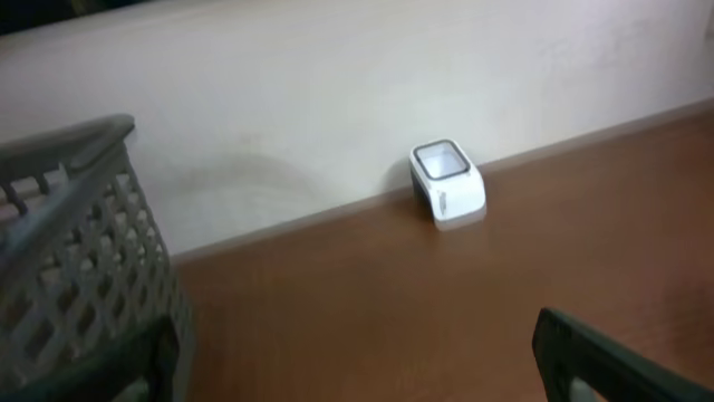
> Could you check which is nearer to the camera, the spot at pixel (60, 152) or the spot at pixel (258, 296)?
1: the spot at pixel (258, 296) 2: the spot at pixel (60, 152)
2
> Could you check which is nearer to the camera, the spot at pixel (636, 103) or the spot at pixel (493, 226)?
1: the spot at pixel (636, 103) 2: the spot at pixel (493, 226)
2
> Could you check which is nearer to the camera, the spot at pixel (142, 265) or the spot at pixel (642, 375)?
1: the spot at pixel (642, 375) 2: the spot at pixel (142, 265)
1
